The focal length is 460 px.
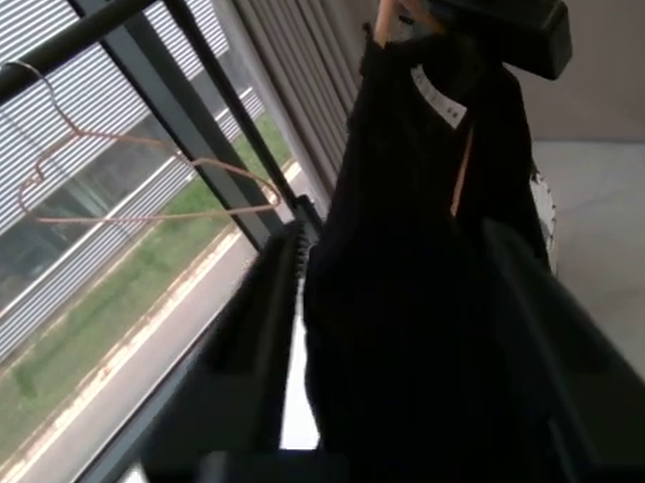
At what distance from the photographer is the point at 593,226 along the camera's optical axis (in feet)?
4.441

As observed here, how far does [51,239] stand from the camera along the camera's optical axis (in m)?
1.194

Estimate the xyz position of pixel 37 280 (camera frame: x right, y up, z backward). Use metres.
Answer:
(-0.713, -0.097, -1.186)

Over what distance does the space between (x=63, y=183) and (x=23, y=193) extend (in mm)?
95

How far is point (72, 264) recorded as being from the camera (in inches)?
48.77

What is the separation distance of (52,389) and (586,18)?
1.918m

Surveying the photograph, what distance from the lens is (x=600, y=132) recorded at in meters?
1.563

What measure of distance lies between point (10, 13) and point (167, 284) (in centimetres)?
78.9

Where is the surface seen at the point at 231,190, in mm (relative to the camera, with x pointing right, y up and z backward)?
(-287, 164, -1474)

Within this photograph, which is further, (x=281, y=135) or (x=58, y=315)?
(x=281, y=135)

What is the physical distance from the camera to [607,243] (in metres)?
1.294

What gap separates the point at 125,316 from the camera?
1.365 m

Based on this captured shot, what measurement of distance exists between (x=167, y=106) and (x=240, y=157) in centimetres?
25.4

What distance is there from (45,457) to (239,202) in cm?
88.6

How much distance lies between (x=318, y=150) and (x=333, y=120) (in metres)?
0.113

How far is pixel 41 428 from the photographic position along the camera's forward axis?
1.253 m

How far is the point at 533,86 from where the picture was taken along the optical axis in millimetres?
1608

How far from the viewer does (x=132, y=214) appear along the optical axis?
4.380ft

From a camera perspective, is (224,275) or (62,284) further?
(224,275)

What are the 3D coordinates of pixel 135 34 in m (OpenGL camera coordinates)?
(-0.483, 0.540, -1.214)
